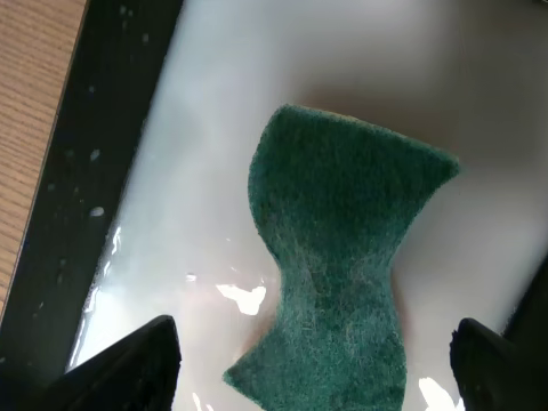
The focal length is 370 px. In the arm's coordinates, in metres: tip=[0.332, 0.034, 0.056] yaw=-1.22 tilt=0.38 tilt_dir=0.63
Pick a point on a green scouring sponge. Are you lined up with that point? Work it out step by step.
Green scouring sponge: at (343, 228)
Spot straight below the gripper: (323, 296)
Gap right in the picture ≈ 0.006 m
Gap up in the picture ≈ 0.025 m
Picture right, in the arm's axes = (cos(yaw), sin(yaw)) = (cos(-1.22), sin(-1.22)) = (0.344, -0.939)
Picture up, in the arm's axes = (-sin(yaw), cos(yaw)) = (0.939, 0.344)
Move = gap right · picture right + gap up · picture up = 0.006 · (0.344, -0.939) + 0.025 · (0.939, 0.344) = (0.026, 0.003) m
New position = tip + move = (0.332, 0.034) + (0.026, 0.003) = (0.358, 0.037) m
Distance to move = √(0.026² + 0.003²) = 0.026 m
Lined up (within 0.02 m)? 0.026 ≥ 0.02, so no
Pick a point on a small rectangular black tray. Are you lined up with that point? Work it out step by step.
Small rectangular black tray: at (71, 171)
Spot straight below the gripper: (323, 296)
Gap right in the picture ≈ -0.093 m
Gap up in the picture ≈ 0.042 m
Picture right, in the arm's axes = (cos(yaw), sin(yaw)) = (cos(-1.22), sin(-1.22)) = (0.344, -0.939)
Picture up, in the arm's axes = (-sin(yaw), cos(yaw)) = (0.939, 0.344)
Move = gap right · picture right + gap up · picture up = -0.093 · (0.344, -0.939) + 0.042 · (0.939, 0.344) = (0.007, 0.102) m
New position = tip + move = (0.332, 0.034) + (0.007, 0.102) = (0.339, 0.136) m
Distance to move = √(0.007² + 0.102²) = 0.102 m
Lined up (within 0.02 m)? 0.102 ≥ 0.02, so no
